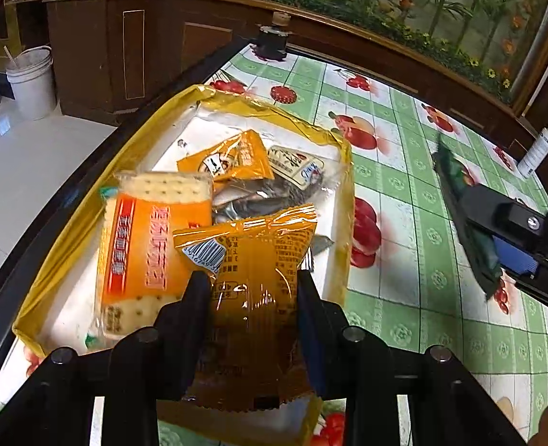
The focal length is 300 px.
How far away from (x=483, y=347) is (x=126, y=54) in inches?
61.68

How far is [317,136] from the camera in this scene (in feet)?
1.035

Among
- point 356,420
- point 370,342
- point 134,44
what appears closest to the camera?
point 356,420

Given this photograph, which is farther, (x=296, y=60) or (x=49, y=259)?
(x=296, y=60)

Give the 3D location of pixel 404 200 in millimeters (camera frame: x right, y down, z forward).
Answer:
(160, -25, 335)

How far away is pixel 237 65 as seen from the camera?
0.446 meters

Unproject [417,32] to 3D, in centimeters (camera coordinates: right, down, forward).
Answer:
(65.0, -80.5, 98.3)

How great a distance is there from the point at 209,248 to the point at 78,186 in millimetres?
188

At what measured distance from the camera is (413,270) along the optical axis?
0.272 m

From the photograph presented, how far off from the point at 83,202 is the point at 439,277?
1.085 feet

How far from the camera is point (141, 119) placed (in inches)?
11.97

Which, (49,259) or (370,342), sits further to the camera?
(49,259)

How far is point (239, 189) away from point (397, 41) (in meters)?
1.223

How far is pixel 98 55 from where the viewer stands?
105.2 centimetres

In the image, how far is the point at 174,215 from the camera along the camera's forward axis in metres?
0.152

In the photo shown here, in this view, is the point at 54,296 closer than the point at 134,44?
Yes

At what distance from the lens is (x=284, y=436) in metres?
0.152

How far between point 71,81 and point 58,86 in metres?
0.125

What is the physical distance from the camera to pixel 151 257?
135 mm

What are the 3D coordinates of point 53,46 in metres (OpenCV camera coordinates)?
(-1.122, -0.898, 0.999)

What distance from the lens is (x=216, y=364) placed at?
10.4 centimetres

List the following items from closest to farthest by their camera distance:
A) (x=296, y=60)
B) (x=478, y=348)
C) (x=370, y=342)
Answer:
(x=370, y=342), (x=478, y=348), (x=296, y=60)

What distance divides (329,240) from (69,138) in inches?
62.03
